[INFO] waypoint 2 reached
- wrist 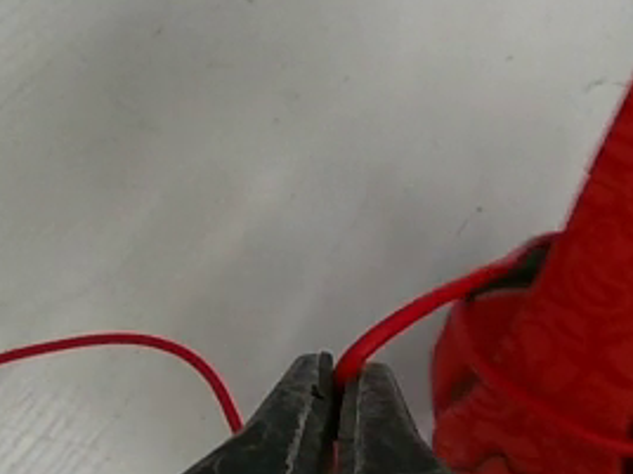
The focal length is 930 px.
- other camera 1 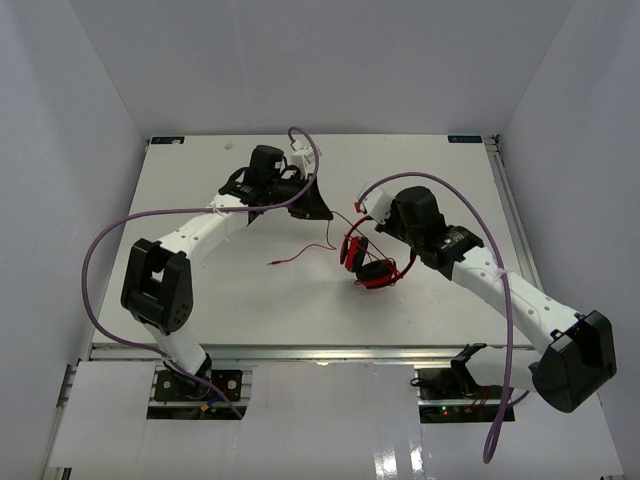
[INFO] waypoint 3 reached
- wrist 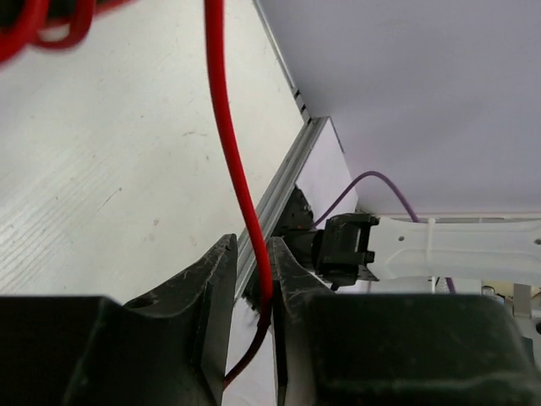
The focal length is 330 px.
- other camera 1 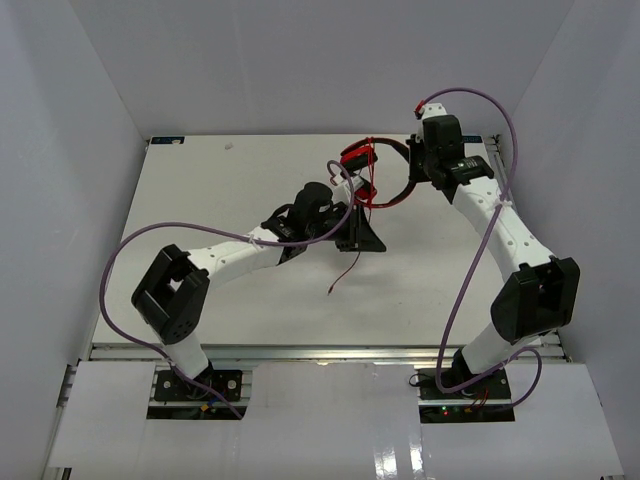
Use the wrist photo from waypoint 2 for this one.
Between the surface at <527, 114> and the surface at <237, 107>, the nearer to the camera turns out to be the surface at <237, 107>.
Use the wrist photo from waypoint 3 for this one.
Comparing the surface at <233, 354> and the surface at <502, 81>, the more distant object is the surface at <502, 81>.
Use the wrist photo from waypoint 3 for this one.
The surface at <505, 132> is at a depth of 545 millimetres.
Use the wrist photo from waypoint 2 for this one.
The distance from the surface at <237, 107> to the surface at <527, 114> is 150 millimetres.
